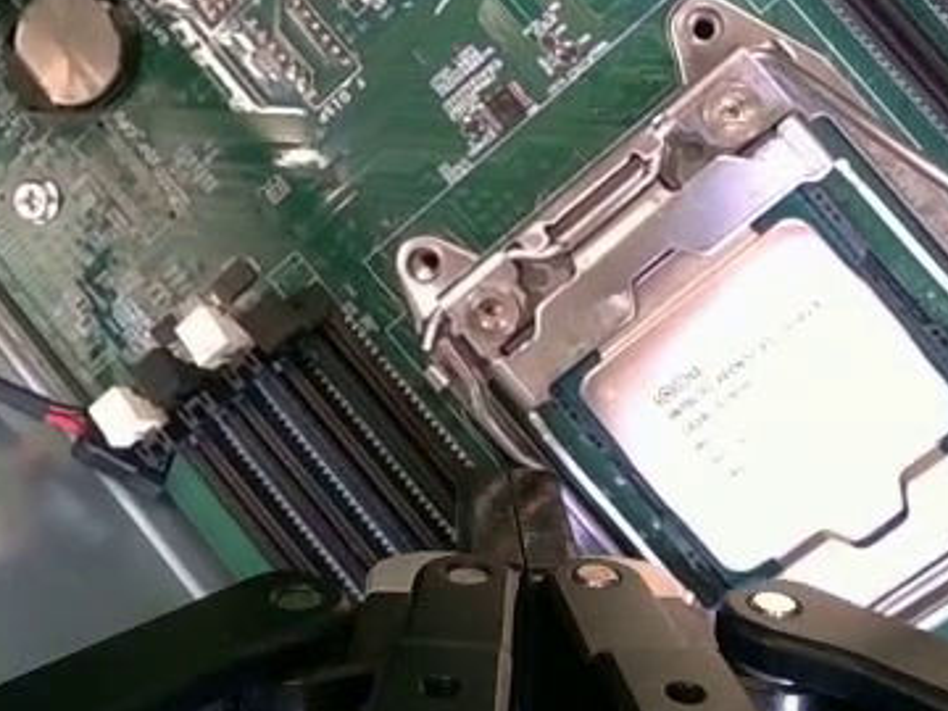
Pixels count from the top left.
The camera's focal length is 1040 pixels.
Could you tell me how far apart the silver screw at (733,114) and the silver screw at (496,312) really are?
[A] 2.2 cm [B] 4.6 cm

B

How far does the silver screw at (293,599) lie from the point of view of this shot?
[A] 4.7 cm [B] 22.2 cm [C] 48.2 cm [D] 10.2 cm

D

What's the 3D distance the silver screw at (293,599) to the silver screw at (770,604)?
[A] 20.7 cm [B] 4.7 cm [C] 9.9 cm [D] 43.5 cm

B

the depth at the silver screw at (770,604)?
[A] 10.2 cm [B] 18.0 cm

A

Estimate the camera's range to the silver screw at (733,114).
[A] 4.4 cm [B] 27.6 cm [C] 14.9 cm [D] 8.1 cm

C

